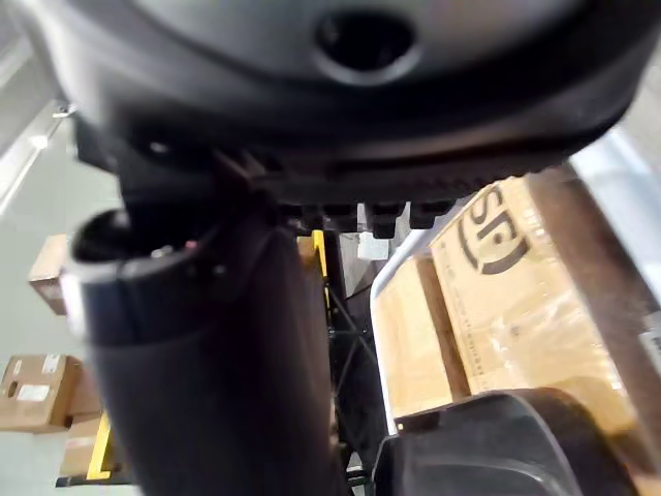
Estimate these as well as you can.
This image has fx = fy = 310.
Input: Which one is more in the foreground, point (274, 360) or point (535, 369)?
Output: Point (274, 360)
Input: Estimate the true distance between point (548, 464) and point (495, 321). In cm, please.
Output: 9.1 cm
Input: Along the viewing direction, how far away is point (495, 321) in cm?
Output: 23.3 cm
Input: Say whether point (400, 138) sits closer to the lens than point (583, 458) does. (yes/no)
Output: Yes
